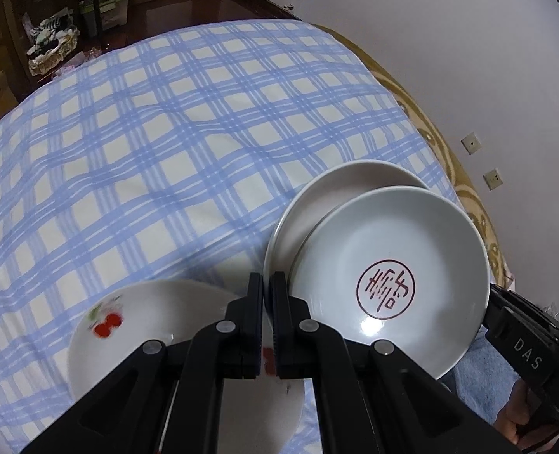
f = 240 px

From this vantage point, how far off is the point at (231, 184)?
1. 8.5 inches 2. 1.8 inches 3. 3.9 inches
1
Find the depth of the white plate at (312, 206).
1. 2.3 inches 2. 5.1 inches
2
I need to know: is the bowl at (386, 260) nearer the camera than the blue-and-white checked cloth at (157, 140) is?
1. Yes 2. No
1
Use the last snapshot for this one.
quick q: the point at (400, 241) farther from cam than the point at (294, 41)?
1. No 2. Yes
1
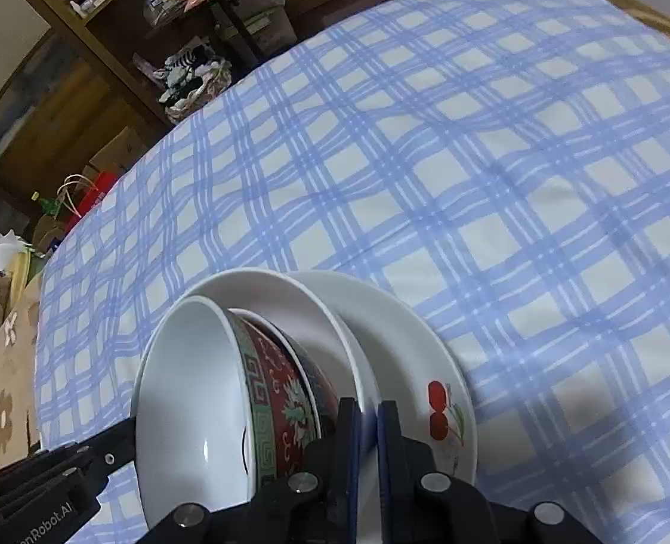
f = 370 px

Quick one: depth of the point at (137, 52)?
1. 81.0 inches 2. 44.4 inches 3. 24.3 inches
2
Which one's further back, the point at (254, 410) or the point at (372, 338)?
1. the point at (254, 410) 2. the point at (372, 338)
2
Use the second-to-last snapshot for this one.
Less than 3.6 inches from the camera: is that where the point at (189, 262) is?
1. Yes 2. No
2
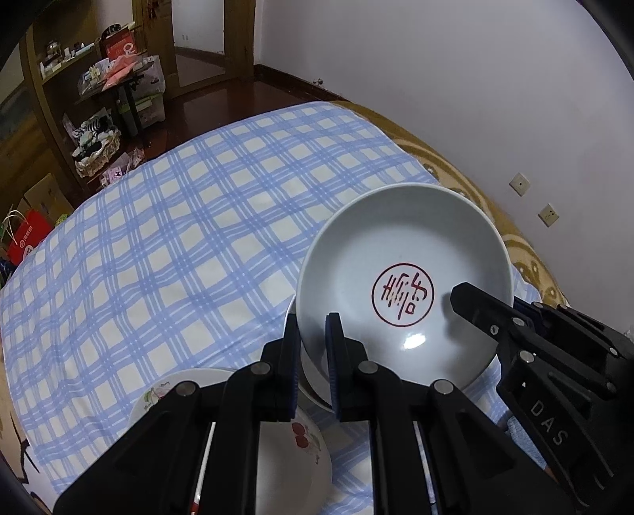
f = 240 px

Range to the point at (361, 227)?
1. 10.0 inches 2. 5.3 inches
2
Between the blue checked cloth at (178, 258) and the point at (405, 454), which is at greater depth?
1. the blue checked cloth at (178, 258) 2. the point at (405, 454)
1
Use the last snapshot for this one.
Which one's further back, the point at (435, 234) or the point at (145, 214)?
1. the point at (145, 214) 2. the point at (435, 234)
1
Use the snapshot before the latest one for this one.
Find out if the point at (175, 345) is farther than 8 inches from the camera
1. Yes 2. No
2
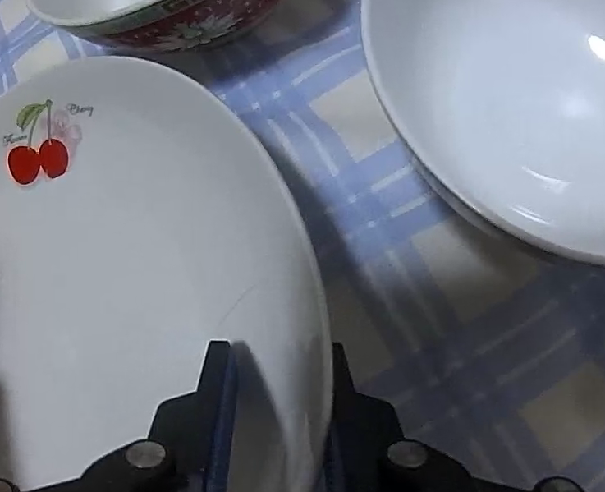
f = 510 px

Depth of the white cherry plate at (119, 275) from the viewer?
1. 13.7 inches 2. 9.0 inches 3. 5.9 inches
3
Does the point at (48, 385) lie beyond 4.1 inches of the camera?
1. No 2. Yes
2
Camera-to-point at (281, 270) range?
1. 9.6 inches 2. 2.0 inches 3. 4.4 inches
3
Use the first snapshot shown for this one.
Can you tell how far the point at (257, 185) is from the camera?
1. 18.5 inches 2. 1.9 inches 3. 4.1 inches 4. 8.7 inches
4
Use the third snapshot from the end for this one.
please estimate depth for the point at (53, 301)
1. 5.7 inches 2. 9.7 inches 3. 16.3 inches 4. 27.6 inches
3
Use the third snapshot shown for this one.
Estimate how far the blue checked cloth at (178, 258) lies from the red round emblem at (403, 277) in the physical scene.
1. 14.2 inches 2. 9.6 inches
2
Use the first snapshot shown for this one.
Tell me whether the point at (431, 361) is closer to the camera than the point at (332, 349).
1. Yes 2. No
2
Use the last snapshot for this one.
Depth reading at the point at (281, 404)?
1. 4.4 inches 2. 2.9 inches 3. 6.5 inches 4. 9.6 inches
1
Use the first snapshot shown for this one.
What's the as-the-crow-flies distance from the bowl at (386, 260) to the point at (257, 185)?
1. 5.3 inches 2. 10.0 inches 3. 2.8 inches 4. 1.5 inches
1
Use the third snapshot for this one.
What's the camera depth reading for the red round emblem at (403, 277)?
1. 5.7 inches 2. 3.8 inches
1
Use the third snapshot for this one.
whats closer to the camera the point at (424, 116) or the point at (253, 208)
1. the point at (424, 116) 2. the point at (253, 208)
2
